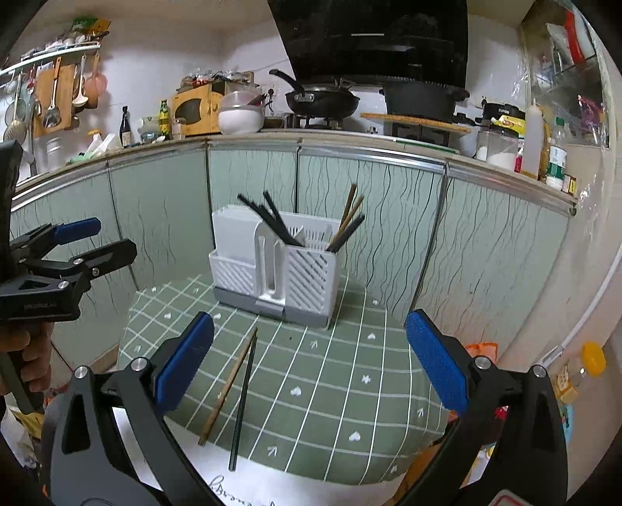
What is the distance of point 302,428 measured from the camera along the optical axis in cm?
25.1

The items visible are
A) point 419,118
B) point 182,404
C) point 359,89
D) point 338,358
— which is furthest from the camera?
point 359,89

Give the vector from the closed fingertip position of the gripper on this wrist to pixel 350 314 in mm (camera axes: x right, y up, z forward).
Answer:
(82, -95, 332)

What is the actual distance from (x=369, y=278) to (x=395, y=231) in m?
0.186

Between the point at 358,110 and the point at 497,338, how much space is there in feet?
3.927

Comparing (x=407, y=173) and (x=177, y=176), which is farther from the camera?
(x=177, y=176)

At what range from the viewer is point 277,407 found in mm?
278

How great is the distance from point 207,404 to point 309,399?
147 millimetres

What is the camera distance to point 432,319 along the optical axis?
68.7 centimetres

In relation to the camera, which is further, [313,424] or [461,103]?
[461,103]

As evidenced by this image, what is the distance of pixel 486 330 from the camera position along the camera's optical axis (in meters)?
0.601

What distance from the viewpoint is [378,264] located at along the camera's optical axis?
28.80 inches

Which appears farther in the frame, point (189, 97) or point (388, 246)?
point (189, 97)

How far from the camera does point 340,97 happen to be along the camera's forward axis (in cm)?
79.7

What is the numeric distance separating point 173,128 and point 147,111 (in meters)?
0.227

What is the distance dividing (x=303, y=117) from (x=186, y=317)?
947mm

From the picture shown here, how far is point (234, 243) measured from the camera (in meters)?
0.415

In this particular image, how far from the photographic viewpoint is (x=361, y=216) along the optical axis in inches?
10.77

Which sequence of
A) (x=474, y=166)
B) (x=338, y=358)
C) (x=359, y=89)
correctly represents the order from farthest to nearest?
(x=359, y=89) → (x=474, y=166) → (x=338, y=358)

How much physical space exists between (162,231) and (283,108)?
3.072 feet

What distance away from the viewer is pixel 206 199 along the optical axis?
98.0 cm

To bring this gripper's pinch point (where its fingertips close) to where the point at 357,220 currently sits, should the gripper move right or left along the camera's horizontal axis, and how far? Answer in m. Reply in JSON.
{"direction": "right", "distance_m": 0.057}

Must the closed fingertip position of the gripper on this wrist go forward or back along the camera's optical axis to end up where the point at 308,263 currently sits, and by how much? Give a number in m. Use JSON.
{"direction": "forward", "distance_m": 0.234}

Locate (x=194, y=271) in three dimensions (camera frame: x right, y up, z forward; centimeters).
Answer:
(-53.1, -10.7, 102.6)

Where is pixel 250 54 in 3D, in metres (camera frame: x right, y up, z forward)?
(-0.390, 1.304, 1.176)

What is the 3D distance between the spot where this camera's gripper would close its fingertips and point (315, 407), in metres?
0.239

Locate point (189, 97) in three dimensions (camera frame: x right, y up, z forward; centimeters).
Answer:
(-67.2, 84.6, 102.3)
